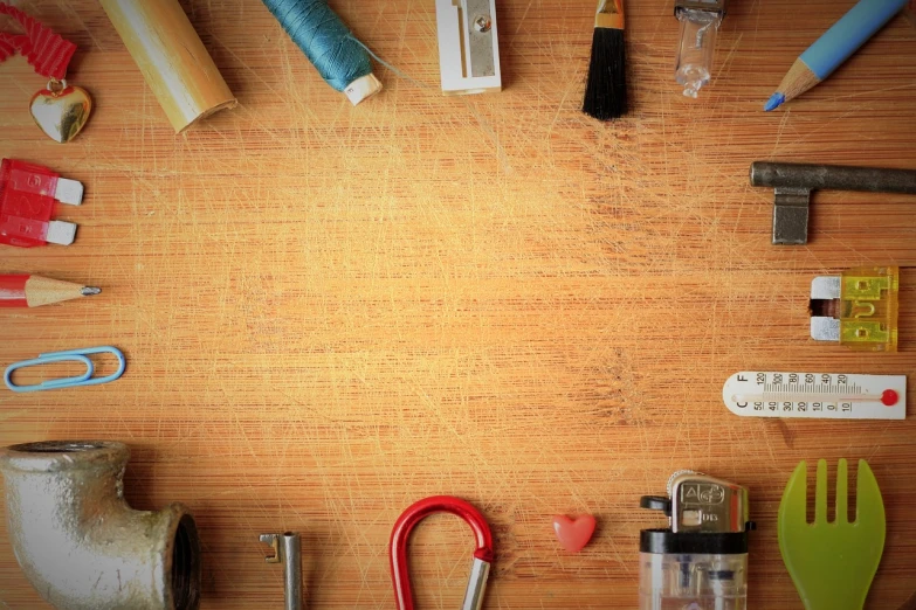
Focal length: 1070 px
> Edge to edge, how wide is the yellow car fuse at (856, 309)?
Around 2 centimeters
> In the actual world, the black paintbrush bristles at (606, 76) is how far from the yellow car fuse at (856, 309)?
Around 8 centimeters
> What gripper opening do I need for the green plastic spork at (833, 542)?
Around 2 centimeters
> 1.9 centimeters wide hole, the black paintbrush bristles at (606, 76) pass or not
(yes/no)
Yes
